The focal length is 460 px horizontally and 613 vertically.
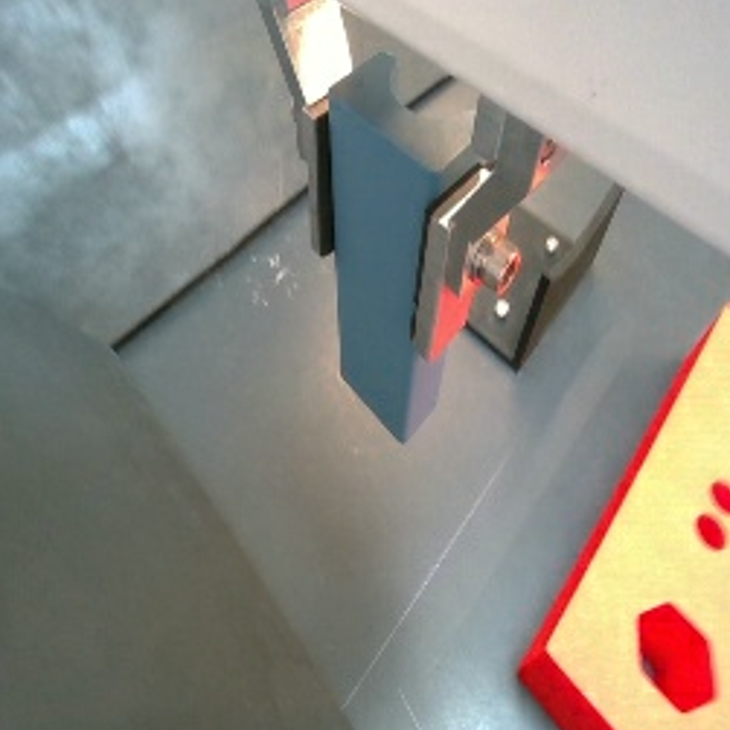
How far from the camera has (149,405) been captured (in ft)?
1.058

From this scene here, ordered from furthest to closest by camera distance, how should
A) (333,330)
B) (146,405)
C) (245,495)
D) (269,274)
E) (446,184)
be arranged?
(269,274) > (333,330) > (146,405) > (245,495) > (446,184)

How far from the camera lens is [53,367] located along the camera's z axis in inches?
10.86

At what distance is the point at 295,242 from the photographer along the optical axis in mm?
399

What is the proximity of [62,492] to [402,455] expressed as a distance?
0.644ft

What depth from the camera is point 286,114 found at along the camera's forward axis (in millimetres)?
408

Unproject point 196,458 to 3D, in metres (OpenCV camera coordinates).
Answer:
(-0.114, 0.047, 0.306)

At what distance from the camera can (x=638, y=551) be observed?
231 millimetres

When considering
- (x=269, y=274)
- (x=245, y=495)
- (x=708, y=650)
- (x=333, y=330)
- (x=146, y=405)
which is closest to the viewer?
(x=708, y=650)

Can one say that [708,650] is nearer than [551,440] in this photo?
Yes

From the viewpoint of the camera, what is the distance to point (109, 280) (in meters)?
0.334

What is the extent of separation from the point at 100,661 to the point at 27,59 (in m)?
0.313

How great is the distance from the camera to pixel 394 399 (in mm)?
178

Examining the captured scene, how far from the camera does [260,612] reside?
245mm

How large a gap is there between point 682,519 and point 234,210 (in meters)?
0.350

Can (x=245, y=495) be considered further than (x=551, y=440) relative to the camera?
No

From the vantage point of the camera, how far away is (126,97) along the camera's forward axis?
1.121 ft

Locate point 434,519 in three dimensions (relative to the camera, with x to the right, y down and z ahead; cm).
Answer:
(4.4, 7.3, 28.9)

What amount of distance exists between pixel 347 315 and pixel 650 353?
285 millimetres

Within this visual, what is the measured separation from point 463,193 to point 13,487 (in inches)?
8.55

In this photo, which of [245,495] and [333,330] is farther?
[333,330]

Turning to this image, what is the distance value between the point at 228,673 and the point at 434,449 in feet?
0.542

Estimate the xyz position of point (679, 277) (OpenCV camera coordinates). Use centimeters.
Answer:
(26.5, -5.5, 38.7)
